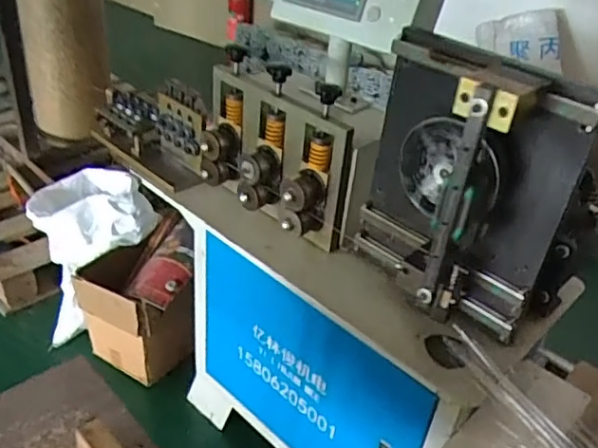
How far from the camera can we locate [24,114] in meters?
2.13

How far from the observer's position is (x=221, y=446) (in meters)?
1.54

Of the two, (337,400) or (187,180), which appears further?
(187,180)

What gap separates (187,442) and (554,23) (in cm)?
202.6

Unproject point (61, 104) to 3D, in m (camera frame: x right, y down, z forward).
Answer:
(-0.877, -0.439, 2.185)

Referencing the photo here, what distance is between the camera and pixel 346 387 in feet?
3.74

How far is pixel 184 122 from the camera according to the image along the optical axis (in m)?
1.28

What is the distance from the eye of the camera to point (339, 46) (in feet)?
3.83

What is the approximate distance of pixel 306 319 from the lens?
113.3 cm

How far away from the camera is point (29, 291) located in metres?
1.73

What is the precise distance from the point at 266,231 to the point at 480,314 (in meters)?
0.44

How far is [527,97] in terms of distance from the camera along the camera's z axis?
29.54 inches

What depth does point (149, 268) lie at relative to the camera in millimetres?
1557

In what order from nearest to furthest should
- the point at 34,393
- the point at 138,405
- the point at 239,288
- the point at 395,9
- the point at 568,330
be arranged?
the point at 34,393 < the point at 395,9 < the point at 239,288 < the point at 138,405 < the point at 568,330

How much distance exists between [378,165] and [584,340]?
4.351 ft

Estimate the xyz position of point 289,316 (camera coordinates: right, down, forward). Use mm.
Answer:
(-18, 182, 1165)

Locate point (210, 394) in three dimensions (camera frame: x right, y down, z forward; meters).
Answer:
(-0.231, 0.444, 1.545)

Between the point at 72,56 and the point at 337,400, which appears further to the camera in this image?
the point at 72,56

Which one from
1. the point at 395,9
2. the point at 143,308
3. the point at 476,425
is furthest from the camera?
the point at 143,308

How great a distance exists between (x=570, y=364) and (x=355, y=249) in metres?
0.46

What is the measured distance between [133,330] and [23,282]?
0.45 m

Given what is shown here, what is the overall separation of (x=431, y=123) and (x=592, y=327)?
1.41m
